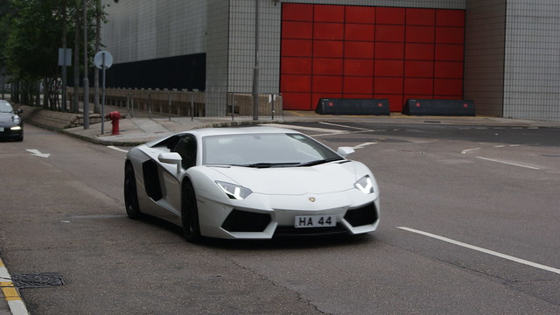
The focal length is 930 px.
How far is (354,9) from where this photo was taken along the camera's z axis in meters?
46.2

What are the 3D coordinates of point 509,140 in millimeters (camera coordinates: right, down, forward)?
(6981, -519, 28312)

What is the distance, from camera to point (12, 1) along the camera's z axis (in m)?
50.2

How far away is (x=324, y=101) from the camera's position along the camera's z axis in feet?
140

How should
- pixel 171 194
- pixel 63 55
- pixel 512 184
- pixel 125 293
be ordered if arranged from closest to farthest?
pixel 125 293 → pixel 171 194 → pixel 512 184 → pixel 63 55

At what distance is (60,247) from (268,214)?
2088 millimetres

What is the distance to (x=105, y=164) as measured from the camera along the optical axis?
820 inches

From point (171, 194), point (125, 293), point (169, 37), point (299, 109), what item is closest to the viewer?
point (125, 293)

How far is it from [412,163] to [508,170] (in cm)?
237

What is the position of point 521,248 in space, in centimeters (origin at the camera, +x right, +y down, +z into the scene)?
(236, 88, 910)

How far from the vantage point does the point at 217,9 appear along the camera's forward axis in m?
47.2

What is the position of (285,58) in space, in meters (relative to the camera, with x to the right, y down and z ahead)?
(0.28, -4.86, 45.56)

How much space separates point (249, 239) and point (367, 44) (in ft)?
125

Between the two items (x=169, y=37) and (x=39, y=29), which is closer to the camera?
(x=39, y=29)

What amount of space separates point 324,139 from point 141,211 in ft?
55.8

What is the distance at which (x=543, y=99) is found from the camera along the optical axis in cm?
4381

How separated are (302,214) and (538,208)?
4967mm

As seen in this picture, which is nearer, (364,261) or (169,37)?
(364,261)

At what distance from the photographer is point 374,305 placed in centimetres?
654

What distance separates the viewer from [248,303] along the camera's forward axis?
21.8ft

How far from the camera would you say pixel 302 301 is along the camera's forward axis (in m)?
6.68

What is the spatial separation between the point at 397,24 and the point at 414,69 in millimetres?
2441

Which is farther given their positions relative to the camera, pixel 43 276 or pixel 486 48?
pixel 486 48
